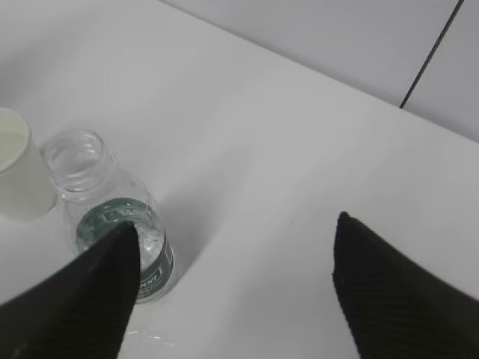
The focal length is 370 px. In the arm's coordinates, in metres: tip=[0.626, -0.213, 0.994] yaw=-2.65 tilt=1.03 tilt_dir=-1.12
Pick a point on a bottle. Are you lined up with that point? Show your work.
Bottle: at (103, 196)
Where the gripper would land if lowered vertically: (216, 348)
Offset right in the image ≈ -0.068 m
Offset up in the image ≈ 0.056 m
Image right, in the arm's axes = (cos(yaw), sin(yaw)) = (cos(-2.65), sin(-2.65)) = (-0.882, -0.472)
Image up, in the arm's axes = (-sin(yaw), cos(yaw)) = (0.472, -0.882)
Move = offset right × image right + offset up × image up = -0.068 × (-0.882, -0.472) + 0.056 × (0.472, -0.882) = (0.086, -0.017) m
Target = tip + move = (0.626, -0.213) + (0.086, -0.017) = (0.712, -0.230) m
Length of the move = √(0.086² + (-0.017)²) = 0.088 m
Lined up (within 0.02 m)? 0.088 ≥ 0.02, so no
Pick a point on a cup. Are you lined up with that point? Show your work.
Cup: at (27, 191)
Where the gripper would land if lowered vertically: (216, 348)
Offset right in the image ≈ -0.163 m
Offset up in the image ≈ 0.117 m
Image right, in the arm's axes = (cos(yaw), sin(yaw)) = (cos(-2.65), sin(-2.65)) = (-0.882, -0.472)
Image up, in the arm's axes = (-sin(yaw), cos(yaw)) = (0.472, -0.882)
Move = offset right × image right + offset up × image up = -0.163 × (-0.882, -0.472) + 0.117 × (0.472, -0.882) = (0.199, -0.026) m
Target = tip + move = (0.626, -0.213) + (0.199, -0.026) = (0.825, -0.239) m
Length of the move = √(0.199² + (-0.026)²) = 0.201 m
Lined up (within 0.02 m)? 0.201 ≥ 0.02, so no
